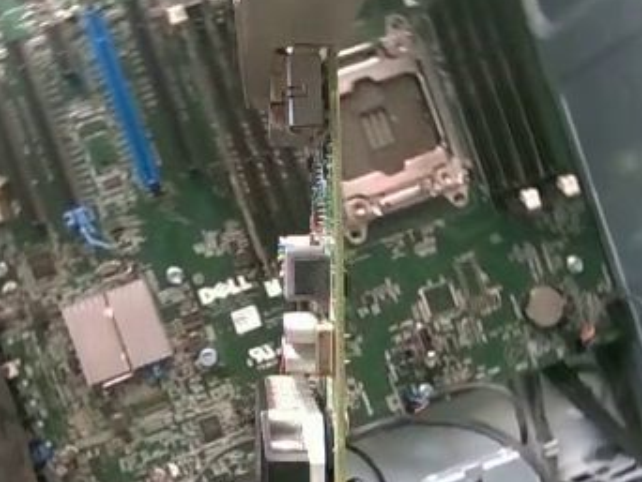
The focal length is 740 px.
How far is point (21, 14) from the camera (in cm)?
36.8
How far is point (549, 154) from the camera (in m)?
0.373
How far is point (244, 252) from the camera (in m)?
0.374
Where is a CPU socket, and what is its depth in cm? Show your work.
Pixel: (385, 120)
Endpoints: (398, 19), (406, 206)
Size in pixels = sqrt((406 - 398)^2 + (206 - 19)^2) = 187 px
Real size ≈ 9.5 cm
Distance = focal length * real size / size in pixels = 740 * 9.5 / 187 = 37.6 cm
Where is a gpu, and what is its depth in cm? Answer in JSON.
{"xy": [297, 456], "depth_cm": 12.9}
